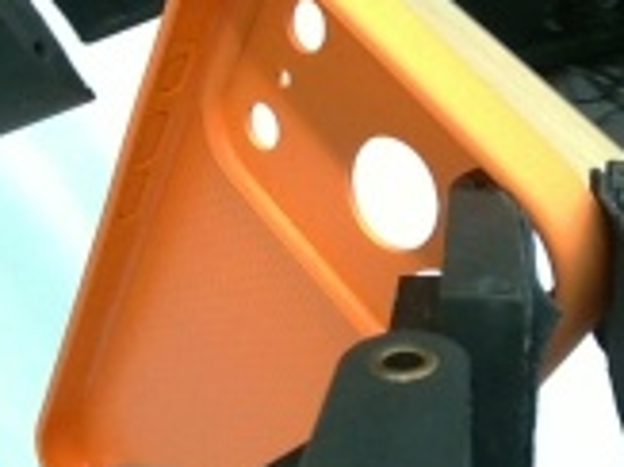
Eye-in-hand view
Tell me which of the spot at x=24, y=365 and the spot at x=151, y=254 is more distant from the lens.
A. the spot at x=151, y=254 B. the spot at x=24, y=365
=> B.
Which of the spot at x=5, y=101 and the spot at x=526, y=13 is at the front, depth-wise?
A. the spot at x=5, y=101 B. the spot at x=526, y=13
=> A.
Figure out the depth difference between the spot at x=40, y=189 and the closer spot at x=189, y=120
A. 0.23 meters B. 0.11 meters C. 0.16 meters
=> A.
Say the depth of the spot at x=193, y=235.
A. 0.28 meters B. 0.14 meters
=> B.
